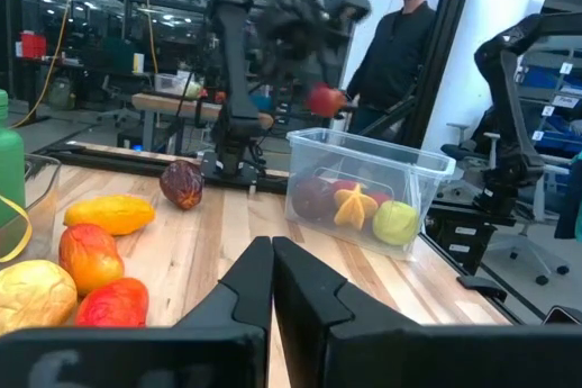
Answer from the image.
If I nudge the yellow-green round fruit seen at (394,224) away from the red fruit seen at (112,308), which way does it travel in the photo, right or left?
right

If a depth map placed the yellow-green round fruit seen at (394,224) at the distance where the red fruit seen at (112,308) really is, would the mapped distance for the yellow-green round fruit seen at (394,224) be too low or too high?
too low

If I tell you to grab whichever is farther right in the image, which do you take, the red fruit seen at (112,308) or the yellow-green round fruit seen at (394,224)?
the yellow-green round fruit

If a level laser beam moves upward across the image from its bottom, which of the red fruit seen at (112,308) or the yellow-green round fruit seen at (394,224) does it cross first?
the red fruit

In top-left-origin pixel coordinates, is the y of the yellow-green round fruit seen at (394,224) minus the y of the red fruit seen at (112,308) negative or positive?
negative

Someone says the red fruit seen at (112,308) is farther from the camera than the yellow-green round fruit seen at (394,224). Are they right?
no

